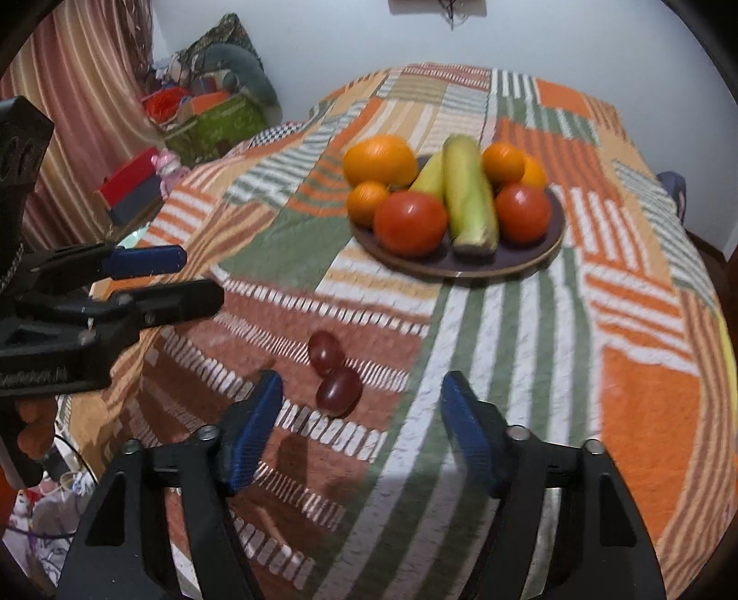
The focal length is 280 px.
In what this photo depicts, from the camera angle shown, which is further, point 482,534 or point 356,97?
point 356,97

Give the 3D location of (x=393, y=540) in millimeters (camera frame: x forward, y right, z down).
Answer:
(84, 13, 92)

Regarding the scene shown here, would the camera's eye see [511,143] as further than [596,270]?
Yes

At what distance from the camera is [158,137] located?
1097 mm

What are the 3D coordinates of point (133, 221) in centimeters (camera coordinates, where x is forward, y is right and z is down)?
(73.3, -79.7, -29.7)

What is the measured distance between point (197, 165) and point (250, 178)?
1301 mm

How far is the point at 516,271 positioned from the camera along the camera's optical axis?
0.569ft

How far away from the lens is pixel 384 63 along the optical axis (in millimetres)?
955

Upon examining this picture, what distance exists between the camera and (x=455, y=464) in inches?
4.15

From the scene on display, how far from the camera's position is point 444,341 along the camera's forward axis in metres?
0.155

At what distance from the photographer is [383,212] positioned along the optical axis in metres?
0.182

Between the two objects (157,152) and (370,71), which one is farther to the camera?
(370,71)

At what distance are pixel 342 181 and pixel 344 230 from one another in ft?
0.312

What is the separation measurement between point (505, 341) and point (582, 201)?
20.3 centimetres

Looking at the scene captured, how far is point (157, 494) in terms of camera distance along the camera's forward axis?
0.170 feet

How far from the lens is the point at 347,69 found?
1024 mm

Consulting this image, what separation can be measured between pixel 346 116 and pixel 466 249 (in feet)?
1.138

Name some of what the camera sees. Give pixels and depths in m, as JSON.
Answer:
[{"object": "loaded fruit plate", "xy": [551, 251], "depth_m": 0.163}, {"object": "patchwork bedspread", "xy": [530, 369], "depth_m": 0.132}]
